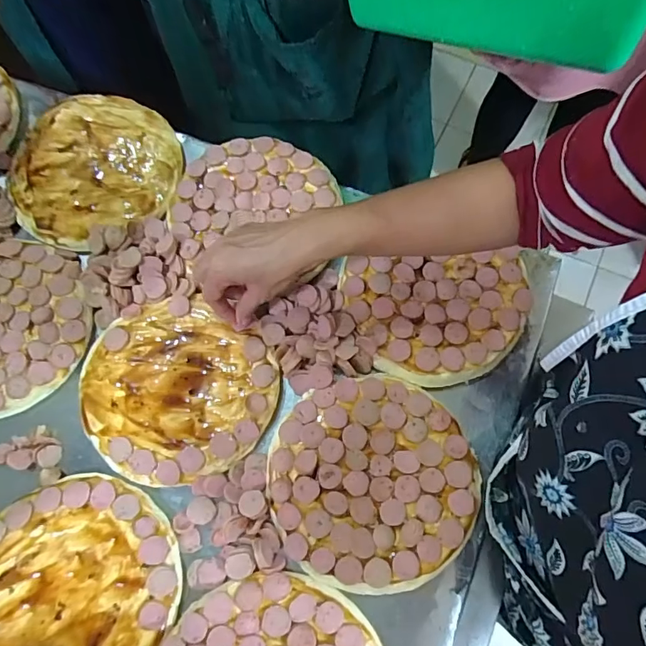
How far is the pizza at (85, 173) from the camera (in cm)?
55.2
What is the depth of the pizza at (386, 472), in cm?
44.4
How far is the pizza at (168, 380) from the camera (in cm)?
47.5
